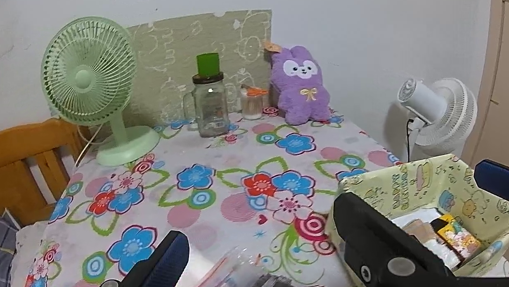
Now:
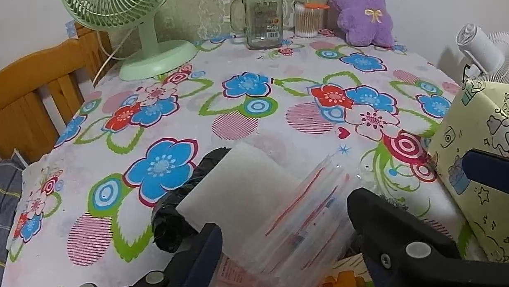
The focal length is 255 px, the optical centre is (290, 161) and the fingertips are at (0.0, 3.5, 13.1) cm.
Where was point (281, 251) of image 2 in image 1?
out of view
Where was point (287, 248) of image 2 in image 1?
out of view
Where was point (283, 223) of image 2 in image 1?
out of view
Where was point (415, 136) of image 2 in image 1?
[323, 215]
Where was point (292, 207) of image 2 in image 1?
[204, 283]
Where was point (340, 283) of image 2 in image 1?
out of view
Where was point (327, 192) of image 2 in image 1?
[226, 273]
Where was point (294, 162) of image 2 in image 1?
[220, 246]
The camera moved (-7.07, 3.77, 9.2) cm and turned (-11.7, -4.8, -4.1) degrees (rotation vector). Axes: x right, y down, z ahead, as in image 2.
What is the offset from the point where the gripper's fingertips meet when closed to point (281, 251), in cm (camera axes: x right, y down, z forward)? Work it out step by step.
In image 1: out of view, so can't triangulate
Estimated depth ≈ 12.7 cm
Right of the camera ≈ -0.5 cm
Down from the camera ≈ 4.7 cm
From the fingertips = (right, down, depth) - fingertips = (-0.5, 4.7, 12.7) - (0.0, 3.5, 13.1) = (-0.5, 1.2, -0.4) cm
Is that point where the fingertips would close? maybe
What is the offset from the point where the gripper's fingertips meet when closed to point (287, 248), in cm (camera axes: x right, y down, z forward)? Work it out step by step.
In image 1: out of view, so can't triangulate
Estimated depth ≈ 12.8 cm
Right of the camera = (x - centre x) · depth / focal length = (287 - 290) · 12.8 / 255 = -0.2 cm
Down from the camera = (y - centre y) · depth / focal length = (248 - 161) · 12.8 / 255 = 4.4 cm
From the fingertips = (right, down, depth) - fingertips = (-0.2, 4.4, 12.8) - (0.0, 3.5, 13.1) = (-0.2, 0.9, -0.3) cm
Is that point where the fingertips would close? yes
